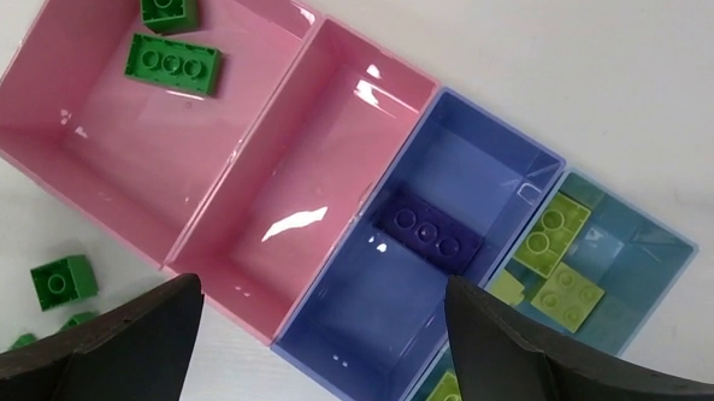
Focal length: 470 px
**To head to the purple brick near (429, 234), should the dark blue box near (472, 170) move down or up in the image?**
down

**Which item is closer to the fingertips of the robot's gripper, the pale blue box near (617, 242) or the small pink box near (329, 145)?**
the small pink box

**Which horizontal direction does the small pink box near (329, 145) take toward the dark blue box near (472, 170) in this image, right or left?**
right

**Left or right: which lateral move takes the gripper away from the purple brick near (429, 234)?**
left

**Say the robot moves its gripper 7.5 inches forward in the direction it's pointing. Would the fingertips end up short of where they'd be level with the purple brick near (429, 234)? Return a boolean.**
false

